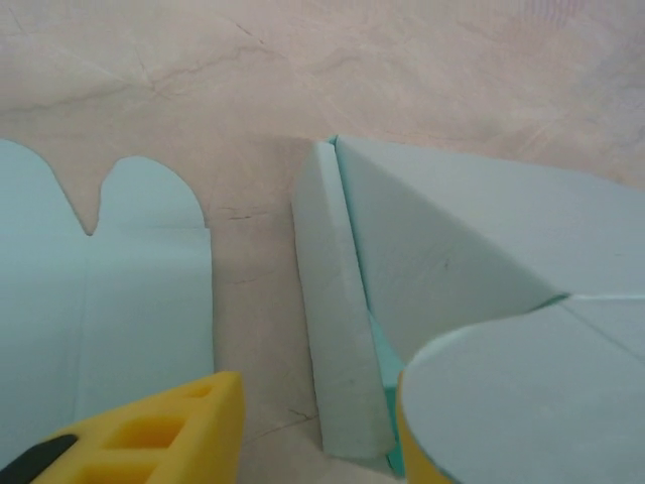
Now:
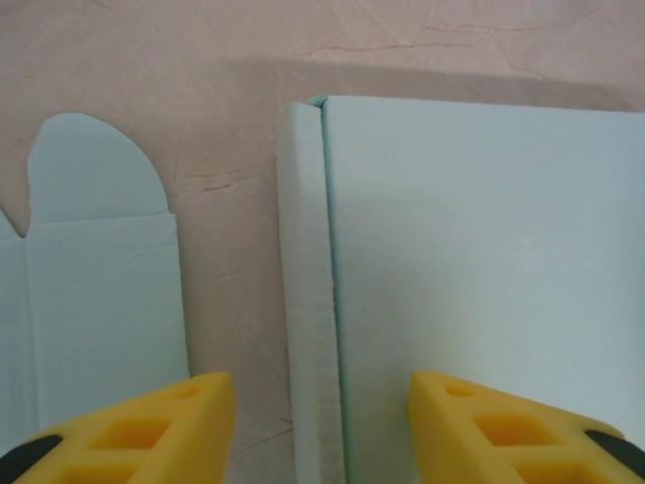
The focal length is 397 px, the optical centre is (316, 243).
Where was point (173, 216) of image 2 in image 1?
[209, 230]
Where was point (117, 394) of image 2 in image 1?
[147, 373]
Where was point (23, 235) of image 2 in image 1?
[90, 234]
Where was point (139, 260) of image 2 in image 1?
[177, 263]
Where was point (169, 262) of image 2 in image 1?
[201, 267]
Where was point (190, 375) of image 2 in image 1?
[212, 362]
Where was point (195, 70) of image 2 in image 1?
[227, 140]
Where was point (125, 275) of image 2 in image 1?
[164, 274]
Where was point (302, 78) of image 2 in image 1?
[303, 153]
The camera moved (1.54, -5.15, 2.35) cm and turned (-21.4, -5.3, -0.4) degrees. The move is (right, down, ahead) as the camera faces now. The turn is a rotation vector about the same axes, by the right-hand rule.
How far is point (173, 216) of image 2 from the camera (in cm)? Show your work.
Same point in image 1: (209, 230)
Lens distortion: small
With the camera's turn undone = (209, 230) rotated by (21.4, 5.3, 0.4) degrees = (241, 73)
Shift in y = 73 - 216 = -143 px
Pixels from centre = 73 - 243 = -170 px
Depth = (focal length * move down - pixels from centre * move ahead) / shift = (397 * (-5.15) - (-170) * 2.35) / (-143) = (-2044.55 - (-399.5)) / (-143) = -1645.05 / (-143) = 11.5 cm
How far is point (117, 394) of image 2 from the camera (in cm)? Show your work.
Same point in image 1: (147, 373)
Lens distortion: small
With the camera's turn undone = (147, 373) rotated by (21.4, 5.3, 0.4) degrees = (196, 218)
Shift in y = 218 - 394 = -176 px
Pixels from centre = 218 - 243 = -25 px
Depth = (focal length * move down - pixels from centre * move ahead) / shift = (397 * (-5.15) - (-25) * 2.35) / (-176) = (-2044.55 - (-58.75)) / (-176) = -1985.8 / (-176) = 11.3 cm
